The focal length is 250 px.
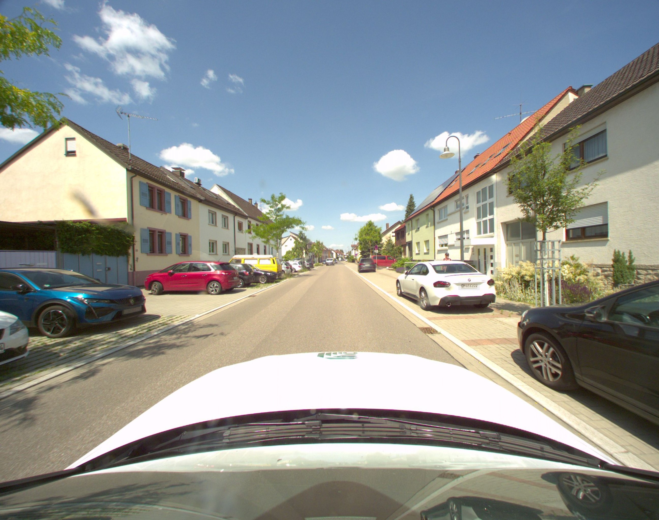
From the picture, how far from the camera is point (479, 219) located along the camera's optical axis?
57.3ft

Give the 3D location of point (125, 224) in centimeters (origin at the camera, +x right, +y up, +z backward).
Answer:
(-1191, 194, -1405)

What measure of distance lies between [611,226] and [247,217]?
32.5m

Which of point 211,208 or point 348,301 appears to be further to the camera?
point 211,208

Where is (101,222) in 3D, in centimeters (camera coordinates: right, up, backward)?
(-1213, 188, -1282)

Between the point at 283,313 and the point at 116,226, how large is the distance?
13.0 metres

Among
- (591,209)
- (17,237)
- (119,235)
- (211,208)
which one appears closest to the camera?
(591,209)

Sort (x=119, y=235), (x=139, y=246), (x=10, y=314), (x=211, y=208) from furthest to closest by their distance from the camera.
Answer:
(x=211, y=208) → (x=139, y=246) → (x=119, y=235) → (x=10, y=314)

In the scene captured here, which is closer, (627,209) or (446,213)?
(627,209)

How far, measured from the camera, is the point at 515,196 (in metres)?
5.44

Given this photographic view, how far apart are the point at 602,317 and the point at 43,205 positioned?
23.6 metres

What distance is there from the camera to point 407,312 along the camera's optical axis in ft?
22.7

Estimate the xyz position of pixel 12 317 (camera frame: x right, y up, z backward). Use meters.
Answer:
(-4.94, -0.89, -3.79)

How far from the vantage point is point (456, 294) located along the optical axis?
657 cm

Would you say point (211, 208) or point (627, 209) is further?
point (211, 208)

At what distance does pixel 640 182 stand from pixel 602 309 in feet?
32.1

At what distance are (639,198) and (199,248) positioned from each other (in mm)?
25819

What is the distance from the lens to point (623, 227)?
8.46 metres

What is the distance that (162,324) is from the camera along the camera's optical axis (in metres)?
6.27

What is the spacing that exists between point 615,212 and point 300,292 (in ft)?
40.6

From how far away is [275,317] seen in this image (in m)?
6.68

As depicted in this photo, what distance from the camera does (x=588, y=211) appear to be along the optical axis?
976 centimetres

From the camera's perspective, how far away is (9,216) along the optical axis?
1482 centimetres
